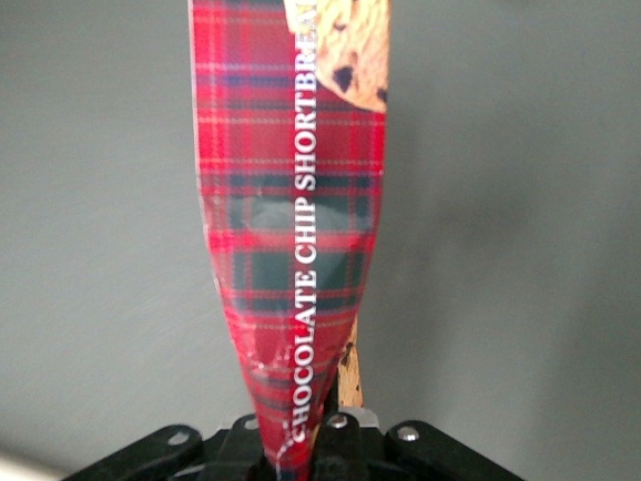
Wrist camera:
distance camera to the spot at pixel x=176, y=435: 11.0 cm.
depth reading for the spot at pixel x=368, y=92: 7.6 cm.
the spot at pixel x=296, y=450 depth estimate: 9.1 cm.
